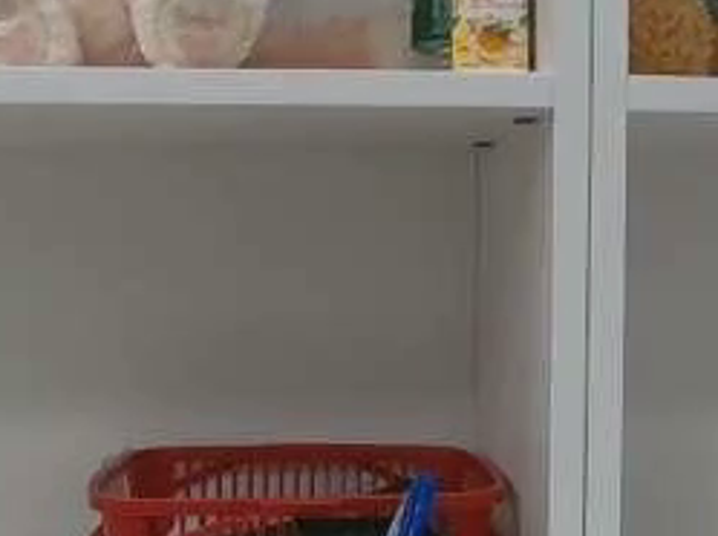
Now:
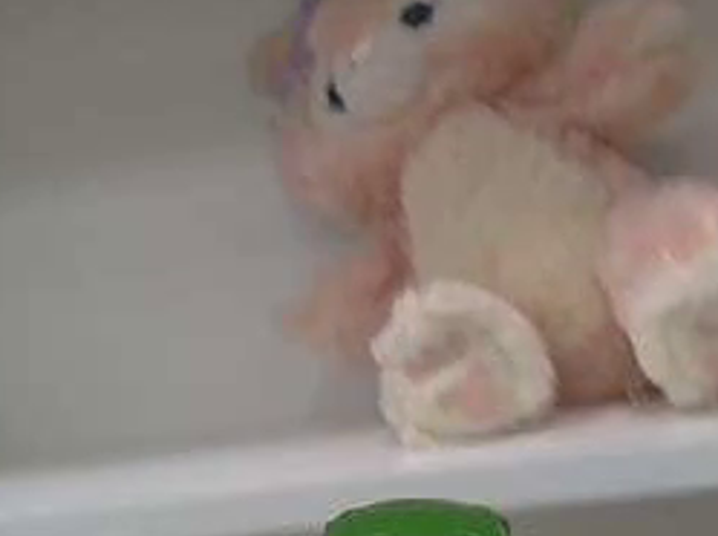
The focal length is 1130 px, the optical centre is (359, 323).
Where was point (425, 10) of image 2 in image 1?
out of view
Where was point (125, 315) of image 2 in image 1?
out of view
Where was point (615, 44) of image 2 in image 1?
out of view
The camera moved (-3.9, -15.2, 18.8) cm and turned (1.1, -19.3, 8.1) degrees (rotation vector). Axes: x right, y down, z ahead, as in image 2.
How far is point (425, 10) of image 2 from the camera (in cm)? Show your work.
In image 1: out of view, so can't triangulate
Depth ≈ 53.6 cm
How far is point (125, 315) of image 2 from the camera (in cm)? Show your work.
In image 1: out of view, so can't triangulate
Depth ≈ 68.3 cm
